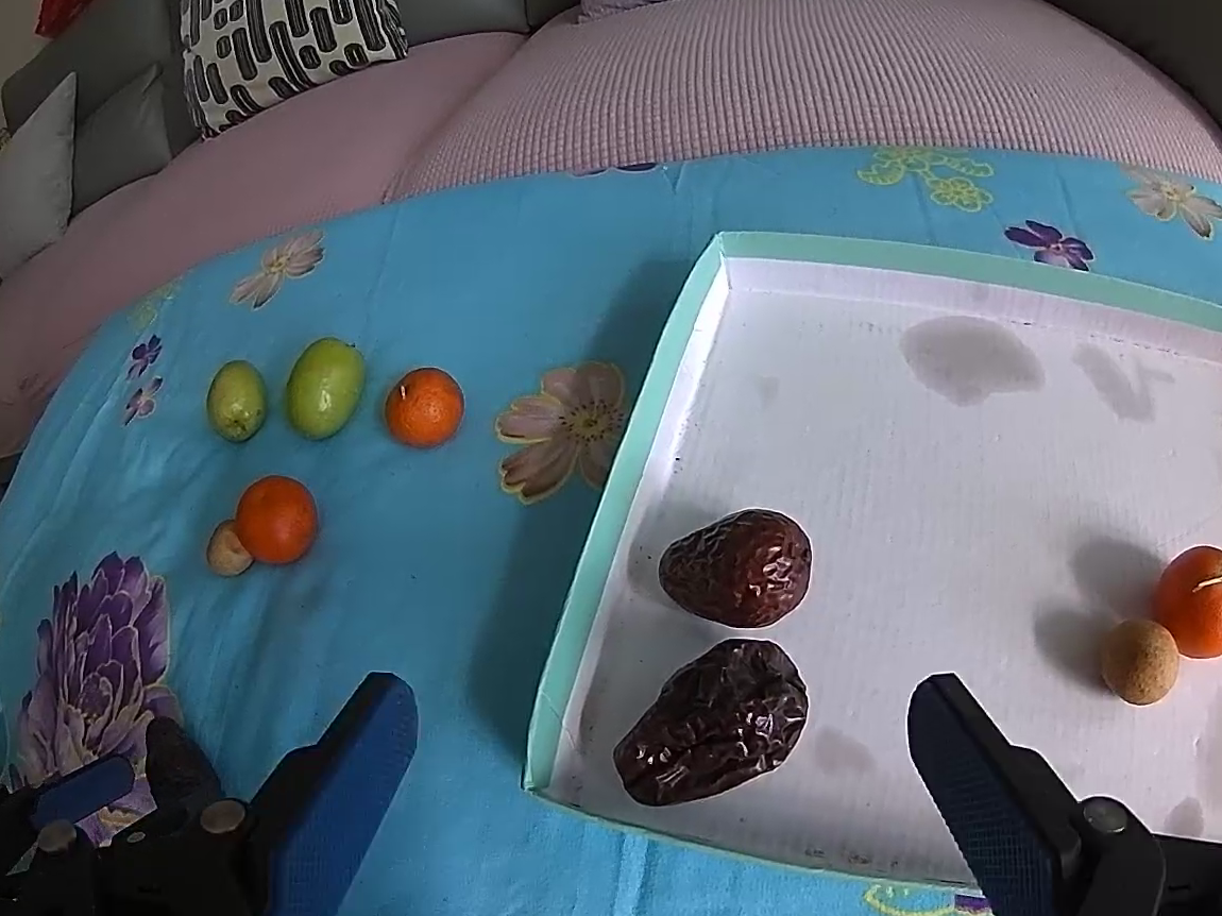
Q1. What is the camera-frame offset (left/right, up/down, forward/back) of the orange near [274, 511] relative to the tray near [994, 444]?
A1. Left by 28.3 cm, down by 2.5 cm, forward by 2.5 cm.

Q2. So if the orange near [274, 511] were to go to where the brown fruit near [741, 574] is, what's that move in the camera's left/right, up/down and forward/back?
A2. Right by 18.3 cm, down by 1.6 cm, back by 6.2 cm.

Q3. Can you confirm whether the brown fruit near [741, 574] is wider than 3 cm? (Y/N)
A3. Y.

